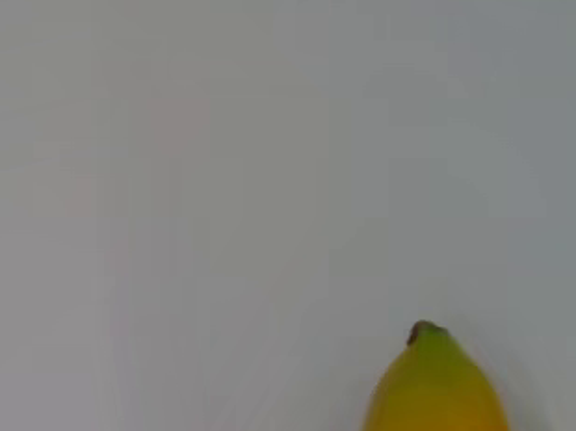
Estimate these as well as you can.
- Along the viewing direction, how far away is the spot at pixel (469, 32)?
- 360 millimeters
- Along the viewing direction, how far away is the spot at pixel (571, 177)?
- 323 millimeters
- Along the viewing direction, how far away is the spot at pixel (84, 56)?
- 370 millimeters
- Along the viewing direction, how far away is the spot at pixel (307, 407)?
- 284 millimeters
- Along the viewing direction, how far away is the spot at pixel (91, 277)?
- 311 millimeters
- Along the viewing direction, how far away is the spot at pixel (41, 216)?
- 326 millimeters
